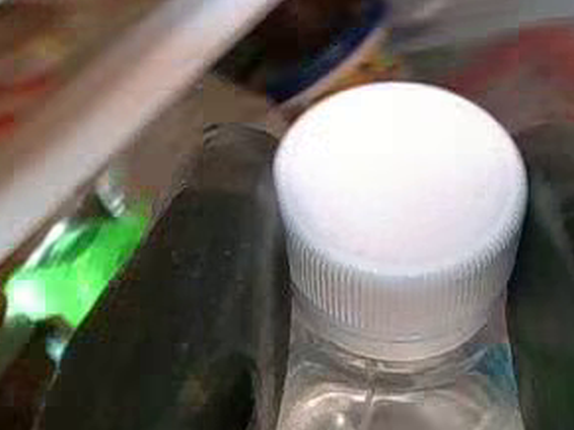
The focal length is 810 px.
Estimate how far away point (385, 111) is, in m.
0.092
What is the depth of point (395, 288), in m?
0.077
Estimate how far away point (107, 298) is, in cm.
6.5
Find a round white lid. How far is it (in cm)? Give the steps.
Location: (401, 182)
Edges: (383, 83), (431, 354)
Apparent size = sqrt((431 - 383)**2 + (354 - 83)**2) = 275 px
Physical size ~ 3.1 cm
Depth = focal length * physical size / apparent size = 810 * 3.1 / 275 = 9.1 cm
